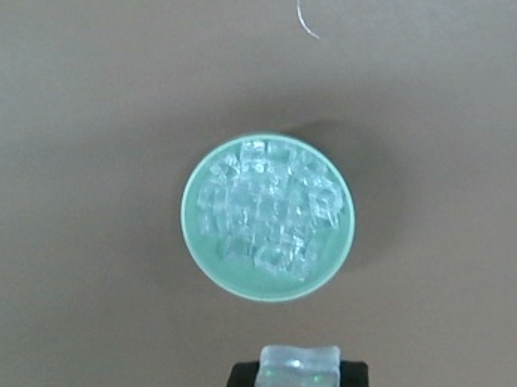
Please work out how wide the bowl is. [meters] Reply in plain English.
The bowl is approximately 0.135 metres in width.
Report the depth value at the bowl. [meters] Reply in plain English.
From the lens, the bowl is about 0.453 metres away.
